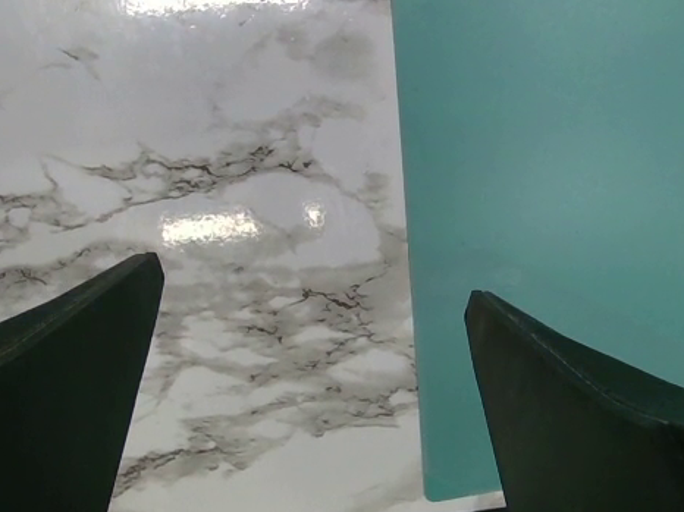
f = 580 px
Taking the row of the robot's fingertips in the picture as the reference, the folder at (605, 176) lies above it.
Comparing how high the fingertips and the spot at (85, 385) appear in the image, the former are higher.
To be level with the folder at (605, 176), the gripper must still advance 0.125 m.
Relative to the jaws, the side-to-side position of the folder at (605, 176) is 0.147 m to the right.
